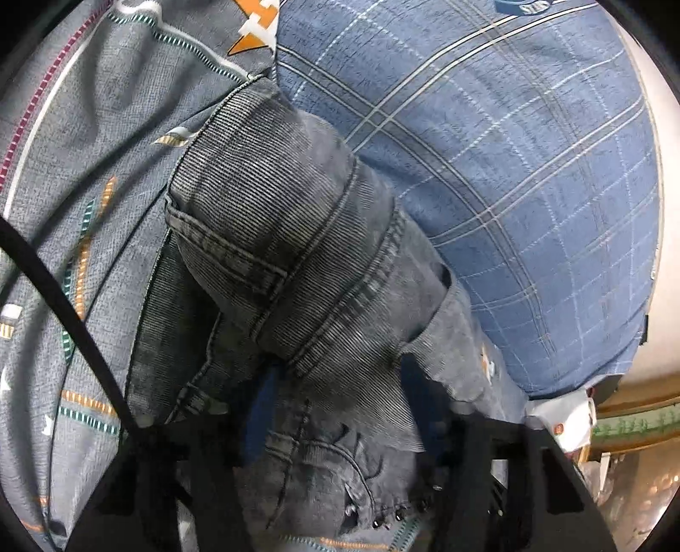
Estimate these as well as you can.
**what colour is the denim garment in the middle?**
The denim garment is dark grey.

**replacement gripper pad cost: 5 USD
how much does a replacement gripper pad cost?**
A replacement gripper pad costs 5 USD.

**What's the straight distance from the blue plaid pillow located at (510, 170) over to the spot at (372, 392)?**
About 0.284 metres.

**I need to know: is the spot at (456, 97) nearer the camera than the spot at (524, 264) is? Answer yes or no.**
Yes.

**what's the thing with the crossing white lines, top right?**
a pillow or cushion

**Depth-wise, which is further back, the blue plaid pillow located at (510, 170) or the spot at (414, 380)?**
The blue plaid pillow located at (510, 170).

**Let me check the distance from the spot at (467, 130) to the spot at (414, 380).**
About 0.255 metres.

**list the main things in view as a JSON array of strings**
["dark grey denim garment", "blue plaid pillow", "grey patterned fabric", "black gripper fingers", "black cable"]

